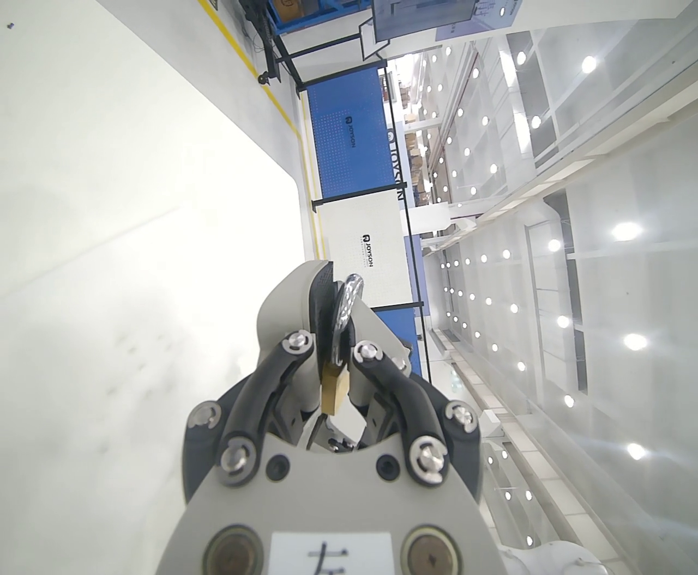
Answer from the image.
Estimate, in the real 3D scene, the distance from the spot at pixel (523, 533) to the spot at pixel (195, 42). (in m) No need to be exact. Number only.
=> 9.7
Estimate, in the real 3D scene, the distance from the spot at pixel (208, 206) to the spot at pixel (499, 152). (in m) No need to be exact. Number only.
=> 8.8
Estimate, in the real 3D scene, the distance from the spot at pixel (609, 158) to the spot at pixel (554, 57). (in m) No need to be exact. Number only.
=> 2.4
